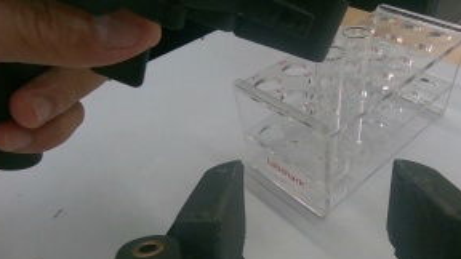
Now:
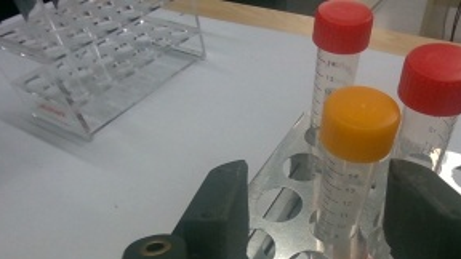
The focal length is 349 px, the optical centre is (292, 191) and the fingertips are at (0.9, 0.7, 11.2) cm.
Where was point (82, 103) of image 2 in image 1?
[334, 177]
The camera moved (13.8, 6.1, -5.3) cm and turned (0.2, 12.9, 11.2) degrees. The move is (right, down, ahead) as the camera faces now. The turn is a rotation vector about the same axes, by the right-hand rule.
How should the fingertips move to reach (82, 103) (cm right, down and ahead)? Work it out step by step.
Same point in image 1: (334, 177)
Lens distortion: small
Corrected for the turn = (334, 177) rotated by (-0.2, -12.9, -11.2) degrees = (252, 178)
Disparity in x = 252 - 82 = 170 px
Pixels from centre = 252 - 292 = -40 px
Depth = (focal length * move right - pixels from centre * move ahead) / disparity = (349 * 13.8 - (-40) * (-5.3)) / 170 = (4816.2 - 212) / 170 = 4604.2 / 170 = 27.1 cm
Right of the camera: about -16.5 cm
Down from the camera: about -7.0 cm
Offset = (right, down, depth) - fingertips = (-16.5, -7.0, 27.1) - (0.9, 0.7, 11.2) = (-17.4, -7.7, 15.9) cm
Is that point where the fingertips would close? no
